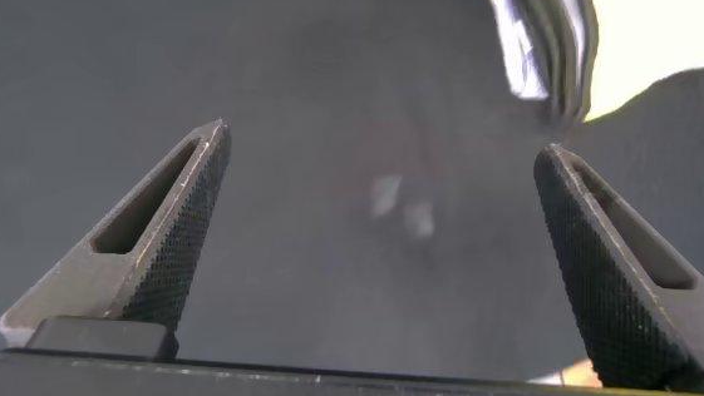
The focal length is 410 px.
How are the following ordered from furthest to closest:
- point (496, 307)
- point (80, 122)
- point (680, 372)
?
1. point (496, 307)
2. point (80, 122)
3. point (680, 372)

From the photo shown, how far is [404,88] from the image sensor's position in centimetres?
32.0

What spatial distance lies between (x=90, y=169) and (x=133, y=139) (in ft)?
0.128

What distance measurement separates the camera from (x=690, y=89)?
0.349 m

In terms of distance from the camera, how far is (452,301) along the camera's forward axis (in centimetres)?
34.6

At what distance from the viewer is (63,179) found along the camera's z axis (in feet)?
0.970

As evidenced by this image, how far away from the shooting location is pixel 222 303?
0.321 m

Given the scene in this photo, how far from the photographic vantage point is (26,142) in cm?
29.0

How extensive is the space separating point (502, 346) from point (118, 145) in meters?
0.354

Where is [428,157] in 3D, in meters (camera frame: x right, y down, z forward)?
(0.062, -0.033, 0.328)

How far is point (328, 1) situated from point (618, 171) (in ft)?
0.922

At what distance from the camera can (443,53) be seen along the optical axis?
320 mm

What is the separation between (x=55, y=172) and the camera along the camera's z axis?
294mm

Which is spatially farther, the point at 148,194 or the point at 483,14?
the point at 483,14

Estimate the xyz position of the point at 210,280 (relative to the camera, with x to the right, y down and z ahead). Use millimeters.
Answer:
(-112, 65, 318)

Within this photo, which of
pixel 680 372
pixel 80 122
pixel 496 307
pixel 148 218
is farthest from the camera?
pixel 496 307

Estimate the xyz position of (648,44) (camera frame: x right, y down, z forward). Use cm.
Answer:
(24.8, -12.9, 33.7)

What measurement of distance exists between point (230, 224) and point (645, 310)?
0.281 meters

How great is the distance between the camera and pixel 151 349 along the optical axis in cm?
6.1

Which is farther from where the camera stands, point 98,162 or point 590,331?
point 98,162

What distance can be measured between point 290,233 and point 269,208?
26mm

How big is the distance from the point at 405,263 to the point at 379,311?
45mm
